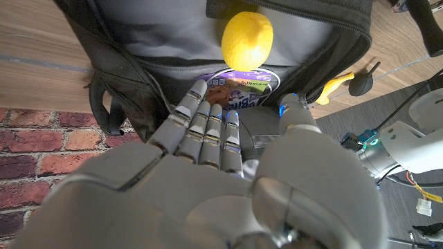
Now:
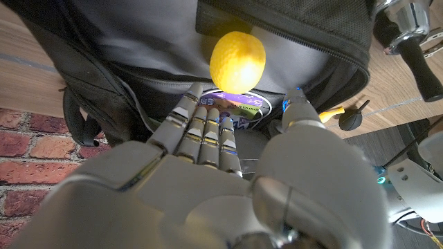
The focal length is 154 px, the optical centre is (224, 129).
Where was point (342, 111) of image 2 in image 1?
[352, 77]
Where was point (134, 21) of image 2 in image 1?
[152, 15]
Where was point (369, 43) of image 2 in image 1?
[370, 8]
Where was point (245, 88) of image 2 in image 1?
[254, 66]
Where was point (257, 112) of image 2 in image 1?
[266, 87]
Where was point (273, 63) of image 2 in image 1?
[281, 37]
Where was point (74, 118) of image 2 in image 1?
[100, 111]
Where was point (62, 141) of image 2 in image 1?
[89, 134]
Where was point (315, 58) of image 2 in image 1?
[320, 28]
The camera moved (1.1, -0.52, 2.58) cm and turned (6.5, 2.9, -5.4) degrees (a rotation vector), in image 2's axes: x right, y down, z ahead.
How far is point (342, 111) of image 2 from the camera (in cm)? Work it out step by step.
Match in image 1: (352, 77)
Lens distortion: small
Without the rotation = (352, 77) rotated by (-6.5, -2.9, 5.4) degrees = (339, 108)
Disparity in x = 339 − 342 = -3 px, too small to triangulate
Depth by eye ≈ 45.0 cm
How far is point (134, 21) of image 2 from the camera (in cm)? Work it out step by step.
Match in image 1: (152, 15)
Lens distortion: small, but non-square pixels can throw off triangulation
Depth by eye ≈ 14.8 cm
